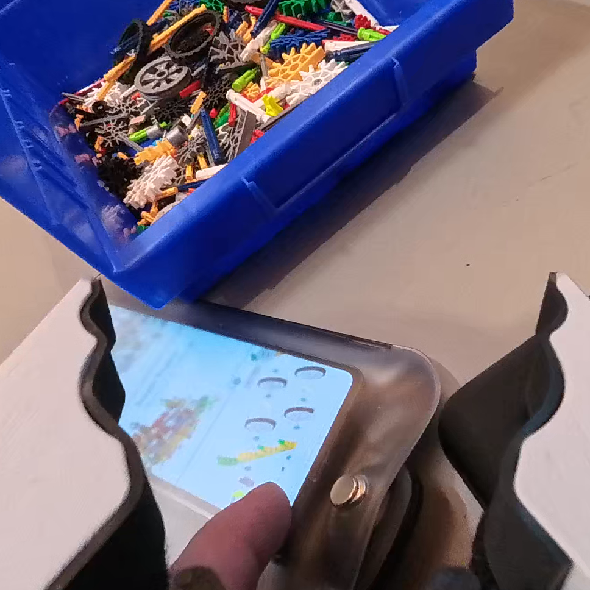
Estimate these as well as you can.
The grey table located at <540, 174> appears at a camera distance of 197 mm.
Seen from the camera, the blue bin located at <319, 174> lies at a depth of 211 mm.
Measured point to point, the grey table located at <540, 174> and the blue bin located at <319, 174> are 92 mm apart.
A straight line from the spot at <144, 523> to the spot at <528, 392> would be 82 mm long.
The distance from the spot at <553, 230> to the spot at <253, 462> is 140 mm.
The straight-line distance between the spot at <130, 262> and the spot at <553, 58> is 214 mm.
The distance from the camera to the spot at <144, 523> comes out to 70 mm.
